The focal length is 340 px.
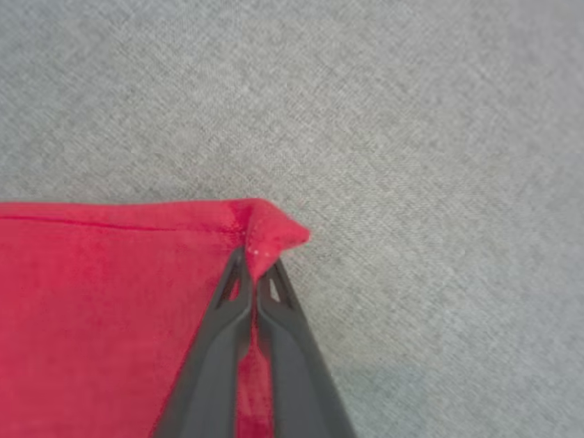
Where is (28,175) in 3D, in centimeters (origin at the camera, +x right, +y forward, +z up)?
(-9.4, 10.9, 1.6)

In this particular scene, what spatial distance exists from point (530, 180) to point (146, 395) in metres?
0.175

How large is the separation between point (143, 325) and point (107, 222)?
0.123 ft

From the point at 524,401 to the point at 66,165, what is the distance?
7.97 inches

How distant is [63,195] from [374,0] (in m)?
0.146

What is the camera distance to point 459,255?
14.7cm

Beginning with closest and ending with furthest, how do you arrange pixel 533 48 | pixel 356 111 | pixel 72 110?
pixel 72 110
pixel 356 111
pixel 533 48

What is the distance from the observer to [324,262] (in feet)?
0.434

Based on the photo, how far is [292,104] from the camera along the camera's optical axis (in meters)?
0.134

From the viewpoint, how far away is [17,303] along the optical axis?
0.102m

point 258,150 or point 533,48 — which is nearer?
point 258,150

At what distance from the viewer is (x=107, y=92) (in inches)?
4.62

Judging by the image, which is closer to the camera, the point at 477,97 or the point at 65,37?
the point at 65,37

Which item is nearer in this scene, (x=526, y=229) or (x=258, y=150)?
(x=258, y=150)

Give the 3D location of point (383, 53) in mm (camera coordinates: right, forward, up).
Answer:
(37, 146, 67)

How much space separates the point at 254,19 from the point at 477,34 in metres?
0.099

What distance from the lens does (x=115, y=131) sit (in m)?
0.117

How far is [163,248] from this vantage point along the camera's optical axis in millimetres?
113

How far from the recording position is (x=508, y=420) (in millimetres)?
148

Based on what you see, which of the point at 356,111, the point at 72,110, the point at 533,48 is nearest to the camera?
the point at 72,110

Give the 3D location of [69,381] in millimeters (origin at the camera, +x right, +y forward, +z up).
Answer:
(-74, 104, -55)

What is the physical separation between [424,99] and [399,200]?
1.74 inches

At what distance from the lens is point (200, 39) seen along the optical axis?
0.127 meters
